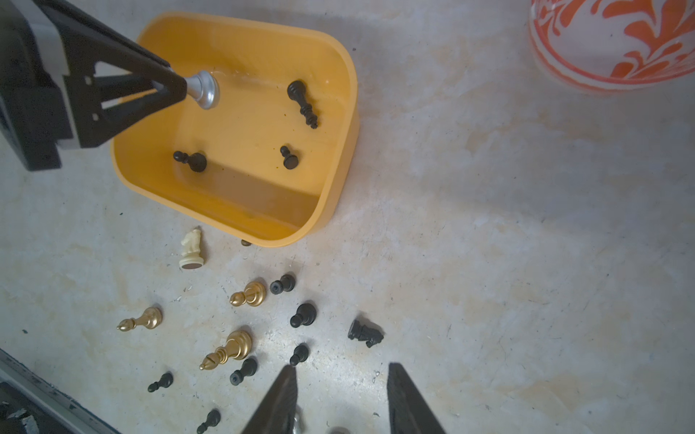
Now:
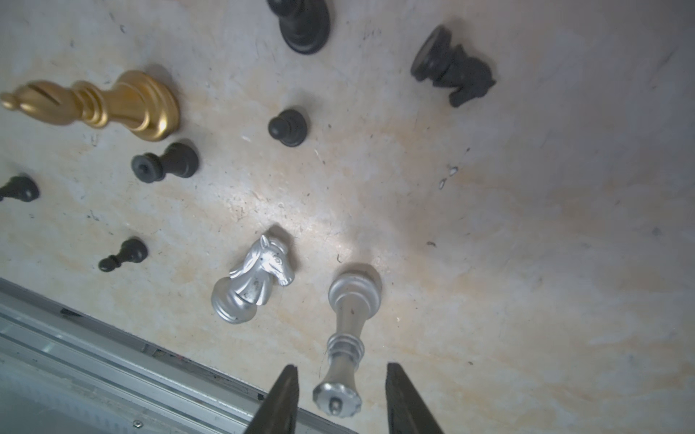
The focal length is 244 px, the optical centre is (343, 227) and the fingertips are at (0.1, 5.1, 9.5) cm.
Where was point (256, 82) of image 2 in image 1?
[287, 333]
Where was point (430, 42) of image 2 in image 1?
[352, 326]
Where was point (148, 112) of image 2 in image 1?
[240, 348]
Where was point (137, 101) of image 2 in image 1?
[237, 346]
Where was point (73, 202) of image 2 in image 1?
[188, 387]
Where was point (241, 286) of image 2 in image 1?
out of view
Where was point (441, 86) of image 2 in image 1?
[361, 340]
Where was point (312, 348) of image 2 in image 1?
out of view
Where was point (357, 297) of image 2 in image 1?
out of view
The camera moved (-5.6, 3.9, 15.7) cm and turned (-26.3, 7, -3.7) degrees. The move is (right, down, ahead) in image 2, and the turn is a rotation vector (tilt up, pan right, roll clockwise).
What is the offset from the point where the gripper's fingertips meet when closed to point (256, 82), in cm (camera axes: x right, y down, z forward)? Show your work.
Same point in image 1: (287, 333)
Lens distortion: small, but non-square pixels can throw off triangulation
Depth by eye ≈ 11.4 cm
Right of the camera ≈ -4.1 cm
Down from the camera ≈ -6.3 cm
Offset = (right, down, depth) - fingertips = (-4.1, -6.3, 11.4) - (0.1, 5.1, 9.5) = (-4.2, -11.4, 1.9) cm
If I closed now, would that point be between the fingertips? no
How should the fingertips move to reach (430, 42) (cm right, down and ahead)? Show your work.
Same point in image 1: (352, 326)
Lens distortion: small, but non-square pixels can throw off triangulation
Depth by eye ≈ 9.1 cm
Right of the camera ≈ 3.3 cm
Down from the camera ≈ -6.4 cm
Offset = (right, down, depth) - fingertips = (3.3, -6.4, 9.1) - (0.1, 5.1, 9.5) = (3.2, -11.5, -0.4) cm
If I closed now, would that point be between the fingertips? no
